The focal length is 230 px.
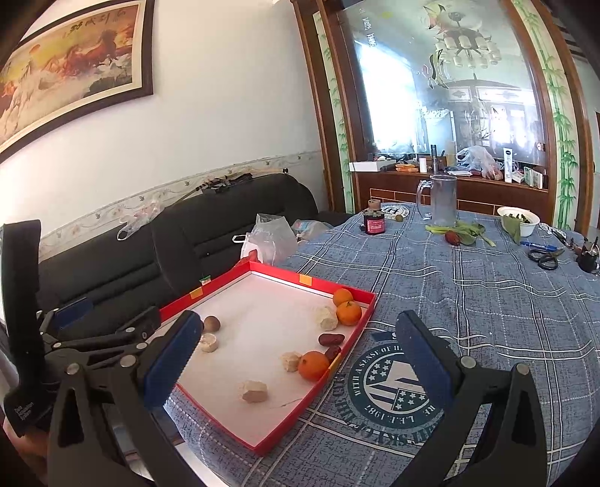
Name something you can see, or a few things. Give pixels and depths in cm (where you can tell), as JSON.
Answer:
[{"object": "round emblem", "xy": [394, 378], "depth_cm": 20.8}, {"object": "clear pitcher", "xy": [441, 201]}, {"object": "dark jar", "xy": [374, 223], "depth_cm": 58.1}, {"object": "orange", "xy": [314, 365], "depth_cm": 20.9}, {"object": "blue plaid cloth", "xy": [487, 300], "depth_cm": 27.1}, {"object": "pale chunk", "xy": [254, 391], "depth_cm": 18.8}]

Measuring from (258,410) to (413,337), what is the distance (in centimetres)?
18.4

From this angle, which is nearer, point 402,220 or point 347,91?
point 402,220

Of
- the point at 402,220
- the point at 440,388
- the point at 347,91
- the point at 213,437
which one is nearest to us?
the point at 440,388

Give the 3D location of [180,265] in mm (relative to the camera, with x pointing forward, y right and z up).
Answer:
(1010, -562, -87)

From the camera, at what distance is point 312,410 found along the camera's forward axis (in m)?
0.190

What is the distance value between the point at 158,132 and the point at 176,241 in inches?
26.69

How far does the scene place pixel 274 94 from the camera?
144.2 cm

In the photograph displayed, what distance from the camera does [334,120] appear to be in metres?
1.504

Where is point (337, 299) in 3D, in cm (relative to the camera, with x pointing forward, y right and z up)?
(32.5, 5.8, -7.5)

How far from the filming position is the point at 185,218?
1.067 meters

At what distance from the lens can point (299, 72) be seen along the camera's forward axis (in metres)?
1.506

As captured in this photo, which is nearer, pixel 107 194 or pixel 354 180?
pixel 107 194

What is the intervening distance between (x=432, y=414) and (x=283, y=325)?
22.7 cm

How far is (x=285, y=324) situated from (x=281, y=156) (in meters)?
1.531

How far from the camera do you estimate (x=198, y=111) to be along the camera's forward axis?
45.51 inches

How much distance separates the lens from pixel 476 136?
843 mm

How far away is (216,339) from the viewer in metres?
0.270
